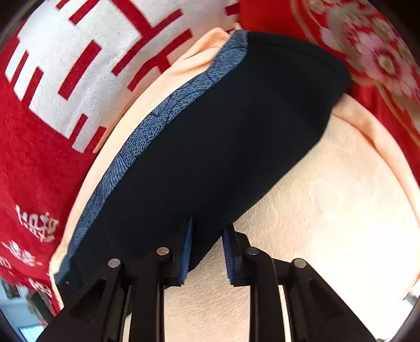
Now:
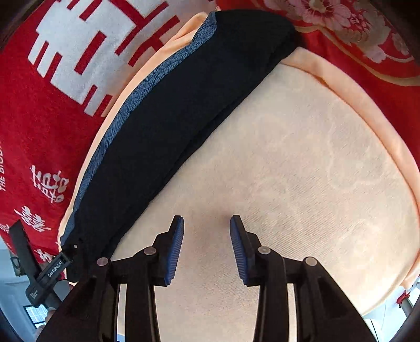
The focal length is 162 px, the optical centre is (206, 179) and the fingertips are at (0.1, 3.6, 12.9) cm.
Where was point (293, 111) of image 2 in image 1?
[344, 175]
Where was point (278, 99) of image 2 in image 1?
[329, 158]
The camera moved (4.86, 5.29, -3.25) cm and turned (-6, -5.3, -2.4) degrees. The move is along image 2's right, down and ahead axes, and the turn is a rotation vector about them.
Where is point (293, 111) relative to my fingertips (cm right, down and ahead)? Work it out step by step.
Match in image 1: (344, 175)
Lens distortion: too large to triangulate
Depth by eye ≈ 11.9 cm
Right of the camera ≈ 7.7 cm
Down from the camera ≈ -6.1 cm
From the fingertips = (right, down, depth) - fingertips = (7.7, -6.1, 11.9) - (0.1, 3.6, 12.9) = (7.6, -9.7, -1.0) cm
Between the fingers? no
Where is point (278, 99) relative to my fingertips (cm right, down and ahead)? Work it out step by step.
Match in image 1: (329, 158)
Lens distortion: too large to triangulate
Depth by eye ≈ 12.5 cm
Right of the camera ≈ 6.6 cm
Down from the camera ≈ -7.4 cm
From the fingertips = (right, down, depth) - fingertips = (6.6, -7.4, 12.5) - (0.1, 3.6, 12.9) = (6.5, -11.0, -0.4) cm
Between the fingers? no
